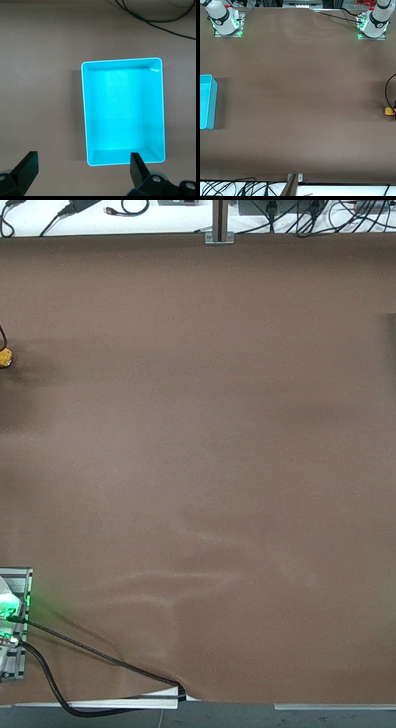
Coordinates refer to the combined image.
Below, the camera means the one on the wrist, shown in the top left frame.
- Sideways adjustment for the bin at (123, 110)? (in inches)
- 4.5 in to the right
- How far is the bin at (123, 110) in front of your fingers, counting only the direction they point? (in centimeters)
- ~40.5 cm
